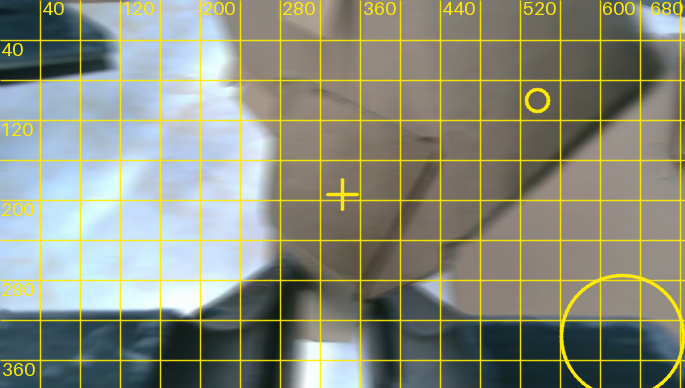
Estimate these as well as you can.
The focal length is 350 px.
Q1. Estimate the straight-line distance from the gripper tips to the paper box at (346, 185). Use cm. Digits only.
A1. 7.9

